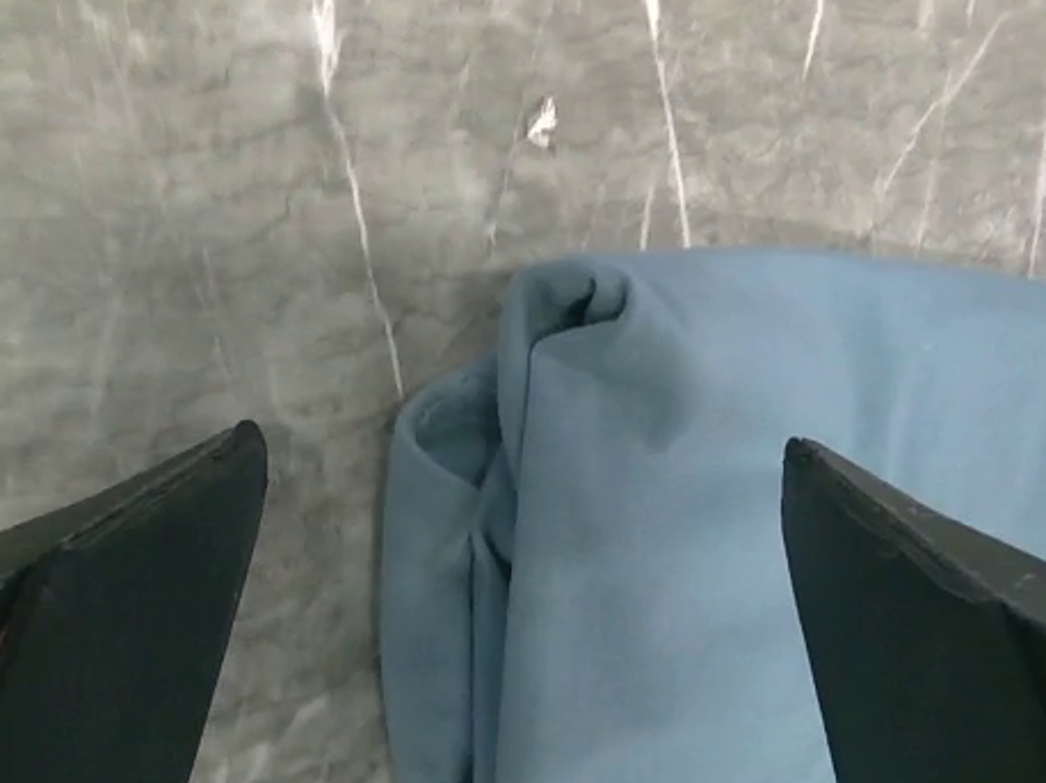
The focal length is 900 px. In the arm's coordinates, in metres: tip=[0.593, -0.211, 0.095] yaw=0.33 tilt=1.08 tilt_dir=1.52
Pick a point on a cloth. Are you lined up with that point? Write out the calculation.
Cloth: at (597, 542)
Going straight down, the gripper lands at: (358, 442)
Error right in the image: about 0.045 m
Error up in the image: about -0.022 m
Image right, in the arm's axes = (cos(yaw), sin(yaw)) = (cos(0.33), sin(0.33)) = (0.946, 0.324)
Image up, in the arm's axes = (-sin(yaw), cos(yaw)) = (-0.324, 0.946)
Move = error right * image right + error up * image up = 0.045 * (0.946, 0.324) + (-0.022) * (-0.324, 0.946) = (0.050, -0.006) m
Target = tip + move = (0.593, -0.211) + (0.050, -0.006) = (0.643, -0.217) m
Distance to move = sqrt(0.050^2 + (-0.006)^2) = 0.050 m
Lined up (within 0.02 m)? 0.050 >= 0.02, so no
